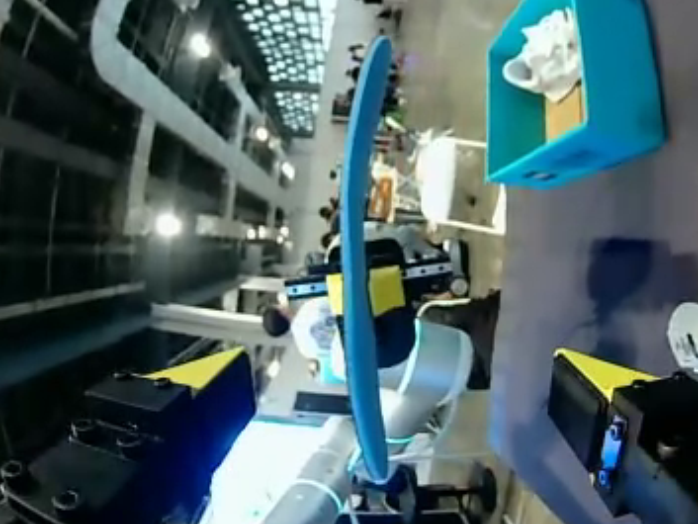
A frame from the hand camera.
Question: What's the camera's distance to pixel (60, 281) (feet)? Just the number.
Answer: 15.5

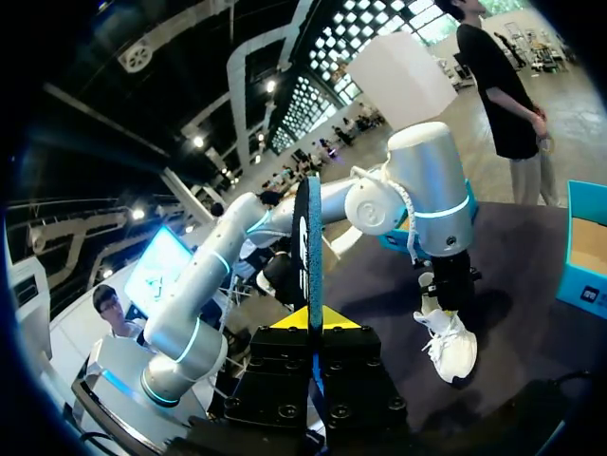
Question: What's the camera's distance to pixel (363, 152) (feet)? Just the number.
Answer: 18.4

